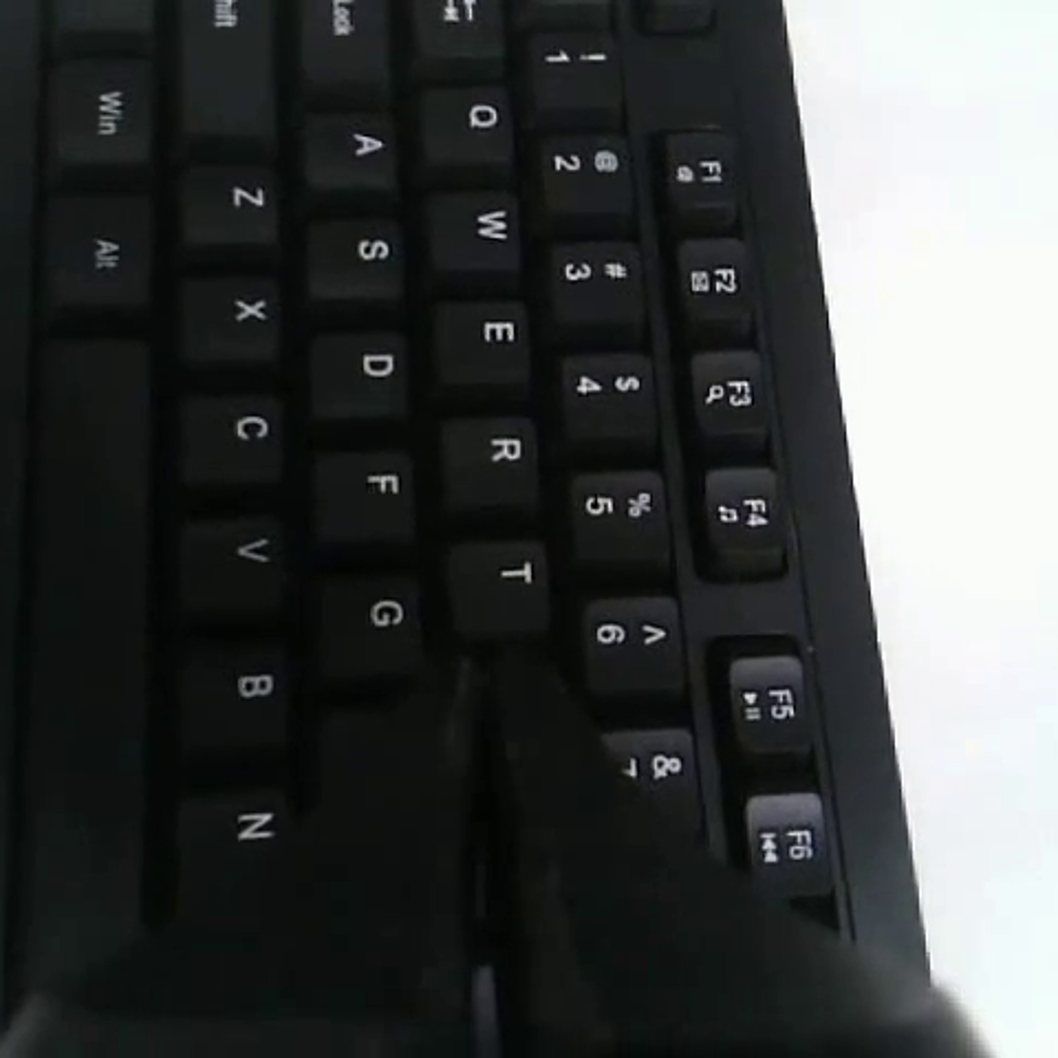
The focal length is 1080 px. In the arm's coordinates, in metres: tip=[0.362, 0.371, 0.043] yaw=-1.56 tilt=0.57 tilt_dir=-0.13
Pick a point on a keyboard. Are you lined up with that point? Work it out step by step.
Keyboard: at (371, 340)
Going straight down, the gripper lands at: (456, 773)
Gap right in the image ≈ -0.013 m
Gap up in the image ≈ 0.064 m
Image right, in the arm's axes = (cos(yaw), sin(yaw)) = (cos(-1.56), sin(-1.56)) = (0.011, -1.000)
Image up, in the arm's axes = (-sin(yaw), cos(yaw)) = (1.000, 0.011)
Move = gap right × image right + gap up × image up = -0.013 × (0.011, -1.000) + 0.064 × (1.000, 0.011) = (0.064, 0.014) m
New position = tip + move = (0.362, 0.371) + (0.064, 0.014) = (0.426, 0.385) m
Length of the move = √(0.064² + 0.014²) = 0.066 m
Lined up (within 0.02 m)? 0.066 ≥ 0.02, so no
